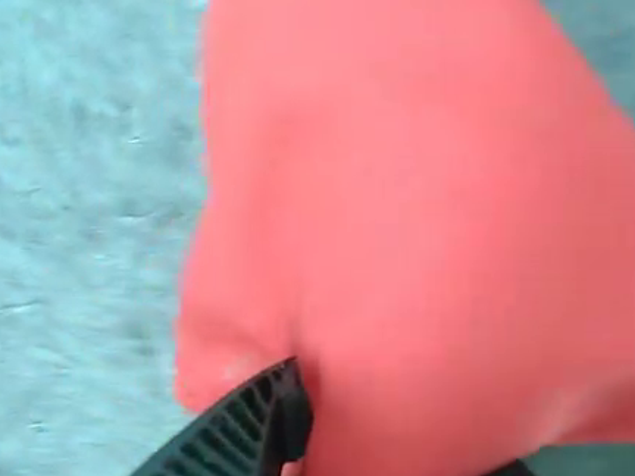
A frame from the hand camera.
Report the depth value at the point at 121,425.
About 280 mm

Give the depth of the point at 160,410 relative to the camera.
About 279 mm

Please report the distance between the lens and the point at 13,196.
About 275 mm

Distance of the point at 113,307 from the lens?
About 277 mm

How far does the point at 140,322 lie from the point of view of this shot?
About 277 mm

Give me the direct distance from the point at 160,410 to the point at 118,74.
About 135 mm

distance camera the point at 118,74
About 272 mm

